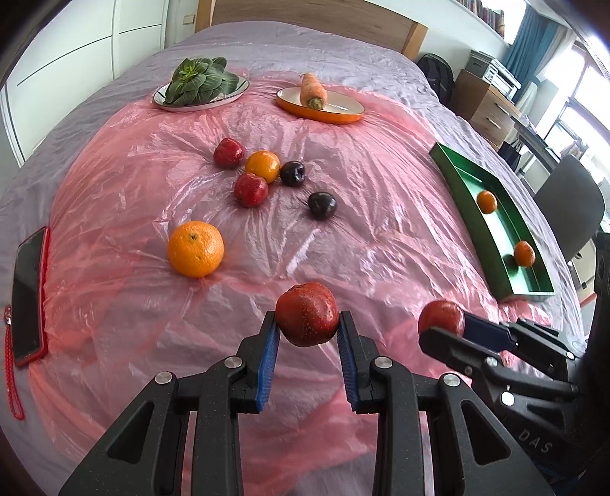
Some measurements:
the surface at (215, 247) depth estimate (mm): 165
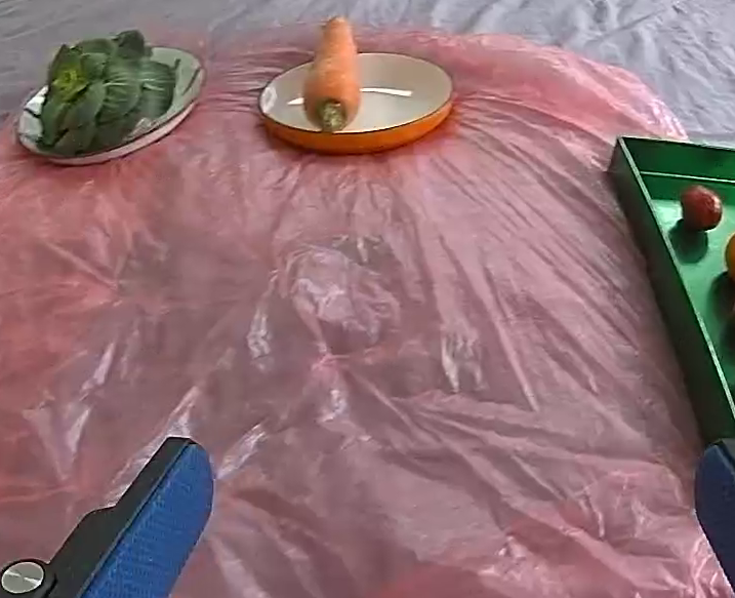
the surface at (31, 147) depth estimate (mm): 501
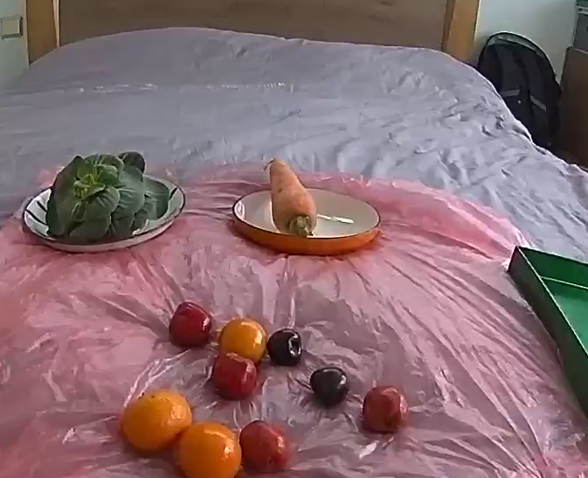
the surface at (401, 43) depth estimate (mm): 1843
